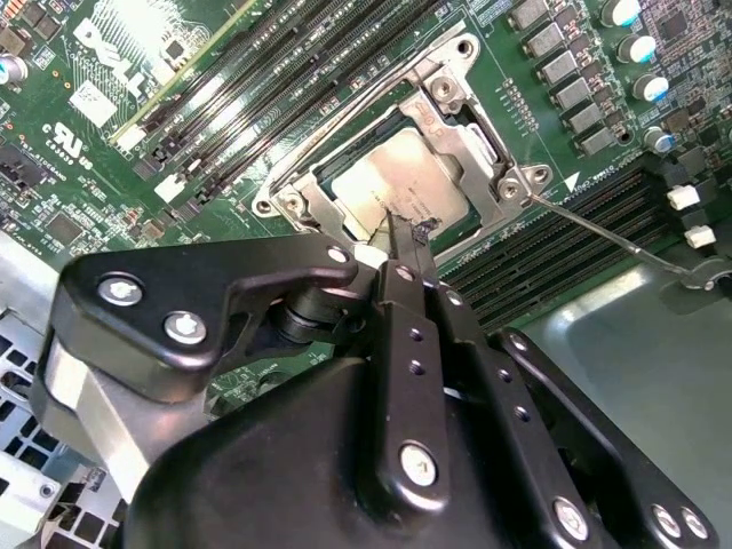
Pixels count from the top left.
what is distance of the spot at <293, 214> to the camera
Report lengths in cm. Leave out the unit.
17.8
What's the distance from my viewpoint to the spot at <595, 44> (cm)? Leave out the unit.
15.0
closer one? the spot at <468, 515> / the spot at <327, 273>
spot at <468, 515>
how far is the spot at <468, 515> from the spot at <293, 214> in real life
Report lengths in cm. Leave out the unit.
13.3
